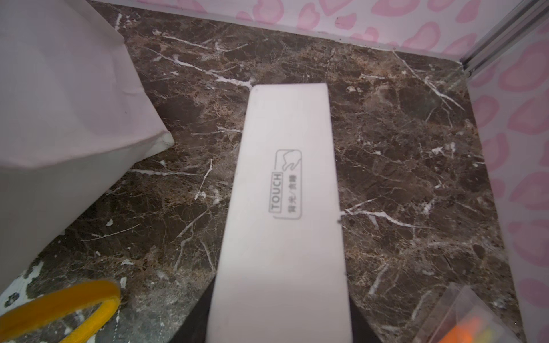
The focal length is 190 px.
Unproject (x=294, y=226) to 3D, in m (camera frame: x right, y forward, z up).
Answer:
(0.009, 0.076, -0.020)

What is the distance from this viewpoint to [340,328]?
63 mm

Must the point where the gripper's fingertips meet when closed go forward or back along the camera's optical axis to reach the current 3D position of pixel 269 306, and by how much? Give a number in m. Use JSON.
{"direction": "back", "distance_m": 0.030}

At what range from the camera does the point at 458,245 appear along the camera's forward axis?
0.26 metres

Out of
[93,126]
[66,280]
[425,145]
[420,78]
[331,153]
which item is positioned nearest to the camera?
[331,153]

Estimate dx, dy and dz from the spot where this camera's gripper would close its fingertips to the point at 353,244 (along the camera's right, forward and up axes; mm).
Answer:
(104, 153, -37)

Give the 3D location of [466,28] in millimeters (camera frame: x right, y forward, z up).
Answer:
(350, 345, 241)

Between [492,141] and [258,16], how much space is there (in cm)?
48.7

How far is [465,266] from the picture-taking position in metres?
0.25

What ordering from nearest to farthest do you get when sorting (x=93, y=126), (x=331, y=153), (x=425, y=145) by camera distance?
1. (x=331, y=153)
2. (x=93, y=126)
3. (x=425, y=145)

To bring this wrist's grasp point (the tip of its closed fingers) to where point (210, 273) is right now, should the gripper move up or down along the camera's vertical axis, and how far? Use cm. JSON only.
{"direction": "down", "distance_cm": 6.1}

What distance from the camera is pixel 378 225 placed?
25.8 centimetres

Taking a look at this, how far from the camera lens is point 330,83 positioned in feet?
1.07

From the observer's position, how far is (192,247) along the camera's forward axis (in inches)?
9.24

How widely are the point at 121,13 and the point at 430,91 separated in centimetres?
56.3

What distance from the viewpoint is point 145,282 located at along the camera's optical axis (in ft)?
0.72

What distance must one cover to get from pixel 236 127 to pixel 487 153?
0.46 meters

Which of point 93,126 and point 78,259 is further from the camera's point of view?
point 78,259

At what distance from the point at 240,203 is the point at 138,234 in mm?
223

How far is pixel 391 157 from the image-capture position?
29.0 cm

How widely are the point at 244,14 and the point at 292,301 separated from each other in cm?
45.5

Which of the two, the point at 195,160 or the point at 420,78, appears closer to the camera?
the point at 195,160

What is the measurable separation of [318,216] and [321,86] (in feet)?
0.24

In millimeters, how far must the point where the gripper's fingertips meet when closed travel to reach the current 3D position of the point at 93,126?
179

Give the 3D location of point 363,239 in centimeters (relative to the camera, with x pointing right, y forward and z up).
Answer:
(12.0, 25.1, -8.2)

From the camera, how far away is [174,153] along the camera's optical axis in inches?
10.60
